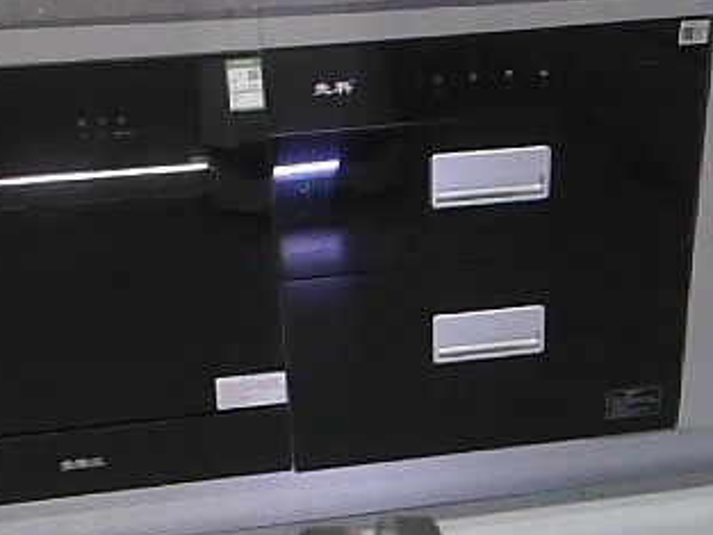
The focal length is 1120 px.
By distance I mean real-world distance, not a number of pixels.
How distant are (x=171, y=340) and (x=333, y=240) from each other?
0.846 feet

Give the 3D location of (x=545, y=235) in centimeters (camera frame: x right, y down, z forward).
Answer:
(25.9, -4.3, 155.3)

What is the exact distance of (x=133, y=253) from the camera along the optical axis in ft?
4.814

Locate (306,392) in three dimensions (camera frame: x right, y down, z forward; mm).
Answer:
(-71, 178, 1593)

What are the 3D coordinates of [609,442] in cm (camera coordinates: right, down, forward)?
(38.4, 26.8, 171.1)

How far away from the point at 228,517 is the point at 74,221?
51.2cm

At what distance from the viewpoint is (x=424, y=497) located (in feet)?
5.580

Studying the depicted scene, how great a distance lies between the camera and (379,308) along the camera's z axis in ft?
5.109

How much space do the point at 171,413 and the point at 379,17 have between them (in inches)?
23.95

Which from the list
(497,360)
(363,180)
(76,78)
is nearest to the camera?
(76,78)

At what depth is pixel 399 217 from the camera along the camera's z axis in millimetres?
1510

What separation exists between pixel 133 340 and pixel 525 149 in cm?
58.1

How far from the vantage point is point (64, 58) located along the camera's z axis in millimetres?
1364

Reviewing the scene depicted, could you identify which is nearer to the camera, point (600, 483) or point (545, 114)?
point (545, 114)

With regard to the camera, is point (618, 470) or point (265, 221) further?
point (618, 470)

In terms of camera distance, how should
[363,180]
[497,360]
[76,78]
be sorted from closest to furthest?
[76,78] → [363,180] → [497,360]

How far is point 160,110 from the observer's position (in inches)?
55.32

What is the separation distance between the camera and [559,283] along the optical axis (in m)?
1.585

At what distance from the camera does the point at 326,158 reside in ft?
4.797

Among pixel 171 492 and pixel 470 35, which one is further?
pixel 171 492

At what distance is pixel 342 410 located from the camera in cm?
161.3

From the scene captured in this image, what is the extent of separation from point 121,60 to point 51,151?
145 millimetres

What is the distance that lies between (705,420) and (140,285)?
34.36 inches
